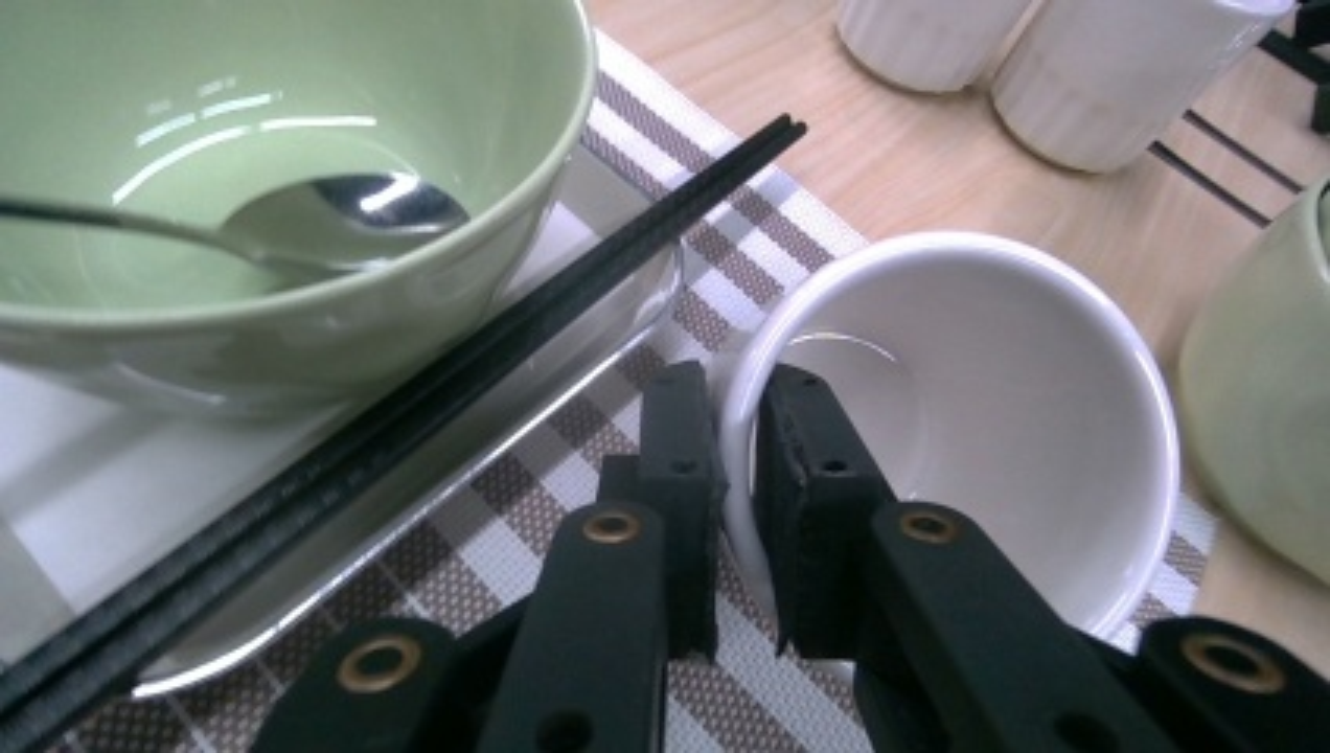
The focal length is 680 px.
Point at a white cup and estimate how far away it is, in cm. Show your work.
Location: (926, 42)
Opposite edges: (848, 47), (999, 47)
Size in pixels = 999 - 848 = 151 px
Real size: about 5.3 cm
Distance = focal length * real size / size in pixels = 680 * 5.3 / 151 = 23.9 cm
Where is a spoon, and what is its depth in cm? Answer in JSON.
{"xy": [324, 227], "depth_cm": 13.9}
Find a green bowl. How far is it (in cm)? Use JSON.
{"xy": [192, 101], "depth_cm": 15.4}
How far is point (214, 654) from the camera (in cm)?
12.1
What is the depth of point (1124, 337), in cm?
10.3
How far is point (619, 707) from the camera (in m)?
0.05
